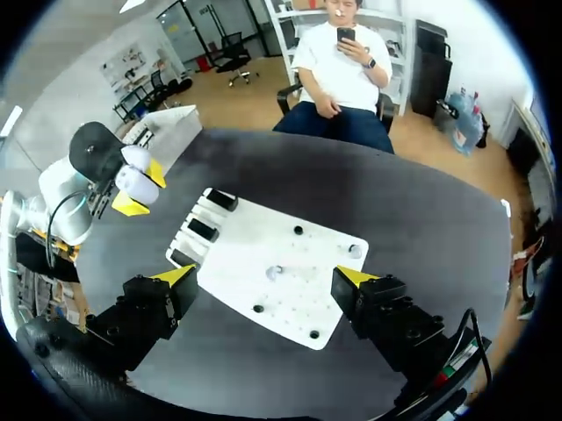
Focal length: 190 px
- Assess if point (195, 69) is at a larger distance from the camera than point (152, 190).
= Yes
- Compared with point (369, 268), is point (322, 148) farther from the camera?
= Yes
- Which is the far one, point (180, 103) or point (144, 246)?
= point (180, 103)
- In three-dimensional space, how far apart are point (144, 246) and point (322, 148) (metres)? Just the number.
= 0.422
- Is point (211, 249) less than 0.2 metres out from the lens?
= No
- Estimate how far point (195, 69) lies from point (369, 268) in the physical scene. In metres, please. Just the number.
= 5.362
